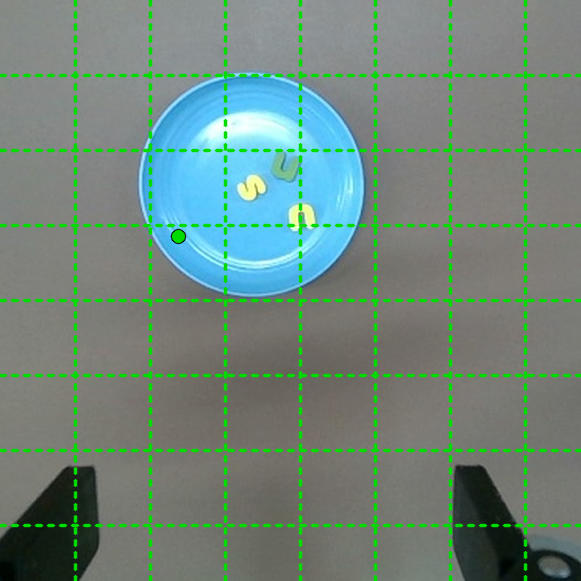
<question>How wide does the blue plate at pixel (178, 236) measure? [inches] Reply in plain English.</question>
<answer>I'd put it at 7.8 inches.</answer>
